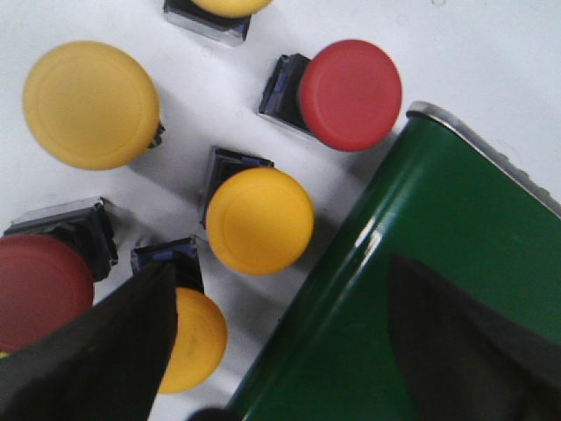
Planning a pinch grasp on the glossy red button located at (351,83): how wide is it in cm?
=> roughly 3.7 centimetres
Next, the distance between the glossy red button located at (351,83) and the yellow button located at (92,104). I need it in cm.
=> roughly 8.4 centimetres
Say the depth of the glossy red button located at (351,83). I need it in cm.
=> roughly 14.9 centimetres
